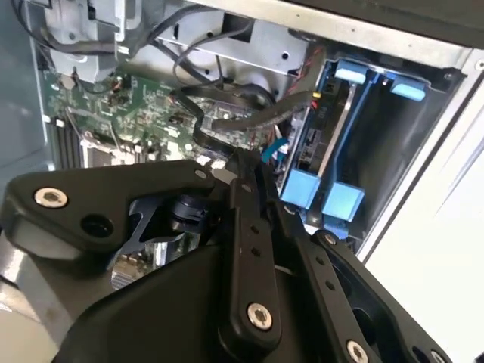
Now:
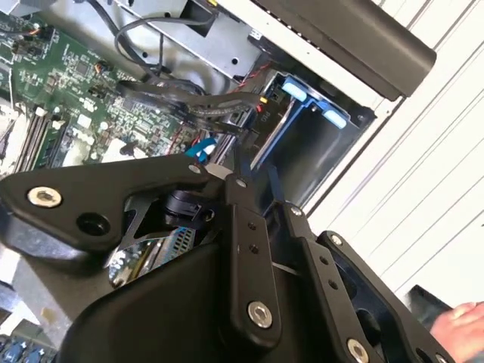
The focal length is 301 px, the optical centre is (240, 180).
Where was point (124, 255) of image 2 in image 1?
hidden
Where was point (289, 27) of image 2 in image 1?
[323, 10]
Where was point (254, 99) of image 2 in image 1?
[306, 97]
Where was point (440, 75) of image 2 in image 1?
out of view
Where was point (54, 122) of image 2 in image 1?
[149, 155]
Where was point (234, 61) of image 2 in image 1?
[285, 56]
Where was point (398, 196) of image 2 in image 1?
out of view
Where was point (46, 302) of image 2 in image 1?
on the gripper
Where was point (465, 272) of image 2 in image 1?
out of view
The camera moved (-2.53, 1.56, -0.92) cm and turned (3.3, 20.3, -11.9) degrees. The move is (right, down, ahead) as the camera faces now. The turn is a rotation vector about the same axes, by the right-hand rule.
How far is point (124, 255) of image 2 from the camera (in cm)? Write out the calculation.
Same point in image 1: hidden, so can't triangulate
Depth ≈ 40.7 cm
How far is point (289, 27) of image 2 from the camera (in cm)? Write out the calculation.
Same point in image 1: (323, 10)
Lens distortion: small
With the camera's turn undone = (323, 10) rotated by (-3.3, -20.3, 11.9) degrees = (243, 48)
Parallax in x = 243 − 289 = -46 px
Pixels from centre = 243 − 240 = 3 px
Depth = (focal length × move right − pixels from centre × move ahead) / parallax = (301 × (-2.53) − 3 × (-0.92)) / (-46) = (-761.53 − (-2.76)) / (-46) = -758.77 / (-46) = 16.5 cm
